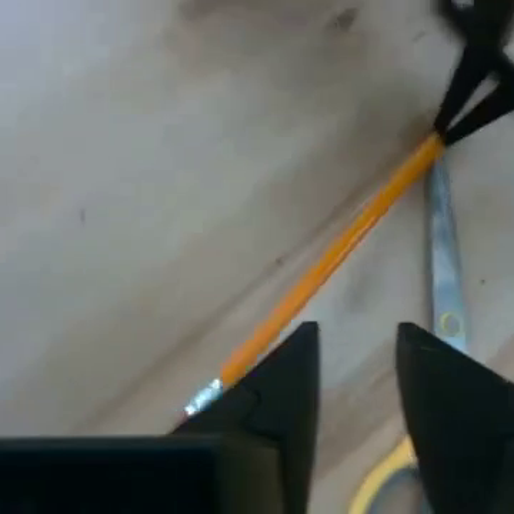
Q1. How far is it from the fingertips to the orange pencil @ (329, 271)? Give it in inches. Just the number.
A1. 3.7

